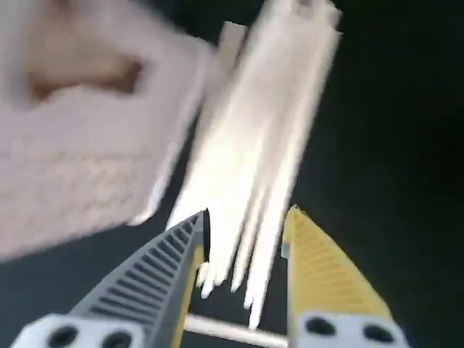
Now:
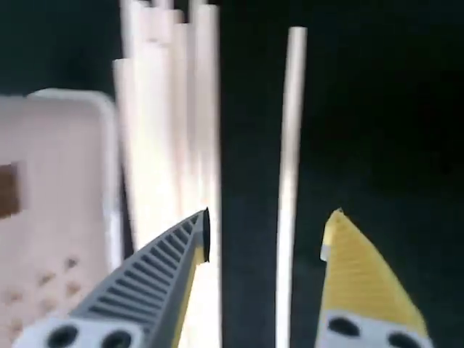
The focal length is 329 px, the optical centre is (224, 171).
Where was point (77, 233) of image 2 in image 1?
[151, 139]
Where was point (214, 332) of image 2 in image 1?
[223, 252]
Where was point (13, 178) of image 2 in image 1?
[137, 74]
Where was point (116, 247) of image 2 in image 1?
[167, 166]
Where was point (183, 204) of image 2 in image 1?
[235, 146]
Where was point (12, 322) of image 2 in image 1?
[94, 177]
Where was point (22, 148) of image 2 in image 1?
[149, 57]
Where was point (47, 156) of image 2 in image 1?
[159, 71]
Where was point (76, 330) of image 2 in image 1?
on the gripper
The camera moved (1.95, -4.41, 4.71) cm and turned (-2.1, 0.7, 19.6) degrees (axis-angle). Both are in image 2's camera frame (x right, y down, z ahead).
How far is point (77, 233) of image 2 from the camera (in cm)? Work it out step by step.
Match in image 1: (151, 139)
Lens distortion: small
Without the rotation = (151, 139) rotated by (2.1, -0.7, -19.6) degrees = (138, 154)
Parallax in y = 154 − 233 = -79 px
Pixels from centre = 154 − 171 = -17 px
Depth = (focal length × move down − pixels from centre × move ahead) / parallax = (329 × (-4.41) − (-17) × 4.71) / (-79) = (-1450.89 − (-80.07)) / (-79) = -1370.82 / (-79) = 17.4 cm
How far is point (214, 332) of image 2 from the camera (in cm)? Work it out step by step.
Match in image 1: (223, 252)
Lens distortion: small
Without the rotation = (223, 252) rotated by (2.1, -0.7, -19.6) degrees = (244, 236)
Parallax in y = 236 − 332 = -96 px
Pixels from centre = 236 − 171 = 65 px
Depth = (focal length × move down − pixels from centre × move ahead) / parallax = (329 × (-4.41) − 65 × 4.71) / (-96) = (-1450.89 − 306.15) / (-96) = -1757.04 / (-96) = 18.3 cm
